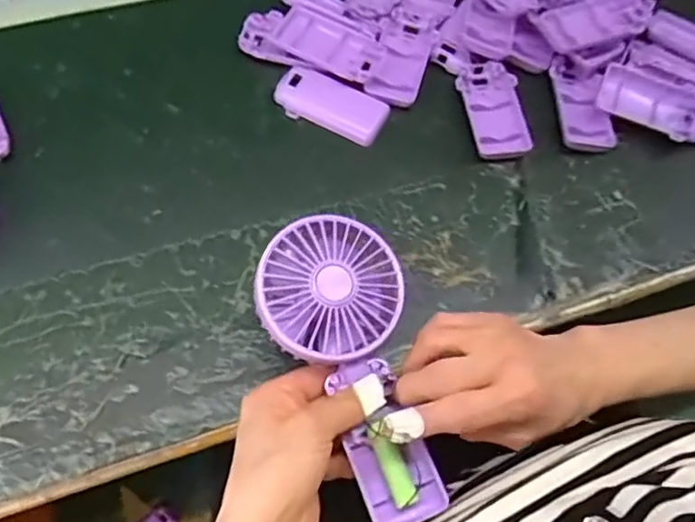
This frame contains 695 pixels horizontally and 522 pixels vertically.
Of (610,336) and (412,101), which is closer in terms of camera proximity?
(610,336)

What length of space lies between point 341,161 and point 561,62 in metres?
0.22

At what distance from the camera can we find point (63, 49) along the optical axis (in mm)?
554

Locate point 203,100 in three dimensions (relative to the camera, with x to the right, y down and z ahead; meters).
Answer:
(-0.122, -0.135, 0.531)

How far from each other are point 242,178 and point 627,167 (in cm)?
32.6

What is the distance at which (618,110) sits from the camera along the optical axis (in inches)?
20.68

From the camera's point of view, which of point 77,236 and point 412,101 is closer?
point 77,236

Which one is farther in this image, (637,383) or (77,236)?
(77,236)

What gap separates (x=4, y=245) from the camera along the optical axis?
46.8 centimetres

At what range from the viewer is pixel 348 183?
513 millimetres

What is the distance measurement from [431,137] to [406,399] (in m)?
0.26

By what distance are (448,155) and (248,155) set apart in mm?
165

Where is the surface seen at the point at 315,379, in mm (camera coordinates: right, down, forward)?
(-19, 70, 369)

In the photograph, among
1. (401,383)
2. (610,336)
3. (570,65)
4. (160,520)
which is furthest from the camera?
(160,520)

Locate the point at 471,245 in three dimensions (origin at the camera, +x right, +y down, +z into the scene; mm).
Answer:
(96, -12, 488)

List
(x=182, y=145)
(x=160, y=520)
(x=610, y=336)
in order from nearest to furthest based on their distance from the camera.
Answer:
(x=610, y=336) < (x=182, y=145) < (x=160, y=520)

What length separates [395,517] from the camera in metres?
0.35

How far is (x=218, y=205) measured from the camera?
0.49m

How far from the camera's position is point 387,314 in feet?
1.21

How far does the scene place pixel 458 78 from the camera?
552 mm

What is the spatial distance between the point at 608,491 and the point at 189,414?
26.6cm

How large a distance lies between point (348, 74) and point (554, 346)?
28.7cm

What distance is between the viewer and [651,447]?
303 millimetres
